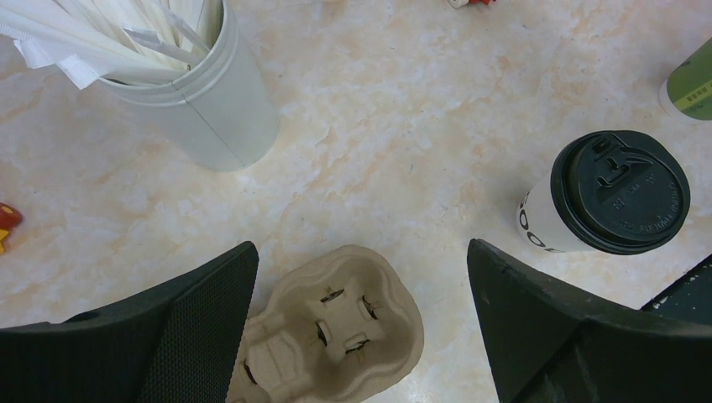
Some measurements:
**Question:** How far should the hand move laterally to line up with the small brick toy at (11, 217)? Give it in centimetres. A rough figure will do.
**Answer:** The left-right offset of the small brick toy at (11, 217) with respect to the end effector is 34 centimetres left.

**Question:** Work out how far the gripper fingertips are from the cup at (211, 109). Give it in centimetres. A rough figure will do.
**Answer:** From the fingertips, the distance to the cup at (211, 109) comes to 19 centimetres.

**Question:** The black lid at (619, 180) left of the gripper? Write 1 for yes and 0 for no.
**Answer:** 0

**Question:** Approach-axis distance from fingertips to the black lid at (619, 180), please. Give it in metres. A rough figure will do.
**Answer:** Measured along the approach axis, the fingertips are short of the black lid at (619, 180) by 0.09 metres.

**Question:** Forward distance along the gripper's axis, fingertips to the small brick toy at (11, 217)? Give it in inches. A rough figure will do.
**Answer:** Counting only the direction the gripper points, the small brick toy at (11, 217) is ahead of the jaw tips by 5 inches.

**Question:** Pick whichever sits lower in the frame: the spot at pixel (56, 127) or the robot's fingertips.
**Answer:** In the frame, the robot's fingertips appear lower than the spot at pixel (56, 127).

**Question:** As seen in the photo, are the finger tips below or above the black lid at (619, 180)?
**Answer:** The finger tips appear below the black lid at (619, 180) in the photo.

